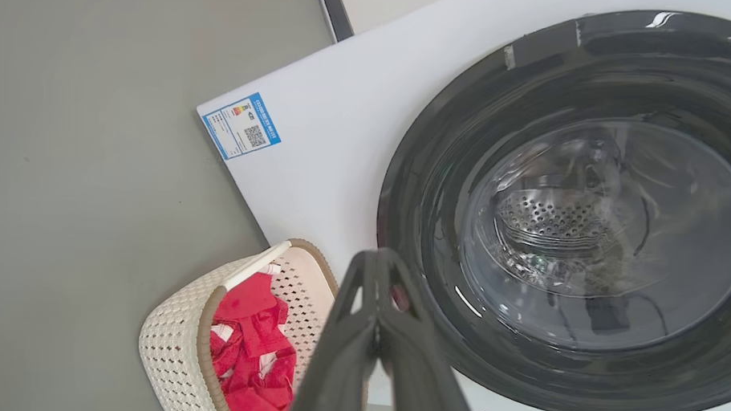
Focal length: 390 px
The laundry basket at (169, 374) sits 39.8cm from the camera.
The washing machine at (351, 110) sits 48.6cm from the camera.
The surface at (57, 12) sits 46.7cm from the camera.
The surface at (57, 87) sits 45.8cm from the camera.
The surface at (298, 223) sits 58.7cm from the camera.
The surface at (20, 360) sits 37.2cm from the camera.
